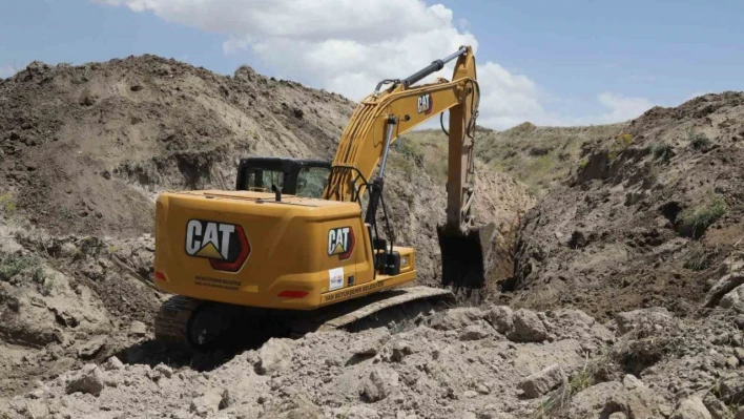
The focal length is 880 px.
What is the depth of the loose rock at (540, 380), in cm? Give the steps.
Endpoints: (521, 393), (565, 372)
Real span ≈ 35.2 cm
Apparent span = √((565 - 521)² + (393 - 372)²) = 49 px
Distance = focal length × real span / apparent span = 880 × 35.2 / 49 = 632.2 cm
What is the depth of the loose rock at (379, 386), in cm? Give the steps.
Endpoints: (362, 384), (398, 384)
Real span ≈ 26.9 cm
Apparent span = 398 - 362 = 36 px
Distance = focal length × real span / apparent span = 880 × 26.9 / 36 = 657.6 cm
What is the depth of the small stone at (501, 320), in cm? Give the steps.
Endpoints: (504, 305), (504, 334)
Real span ≈ 25.9 cm
Apparent span = 334 - 305 = 29 px
Distance = focal length × real span / apparent span = 880 × 25.9 / 29 = 785.9 cm
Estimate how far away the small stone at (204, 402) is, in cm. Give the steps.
Endpoints: (190, 410), (222, 398)
Real span ≈ 26.3 cm
Apparent span = √((222 - 190)² + (410 - 398)²) = 34 px
Distance = focal length × real span / apparent span = 880 × 26.3 / 34 = 680.7 cm
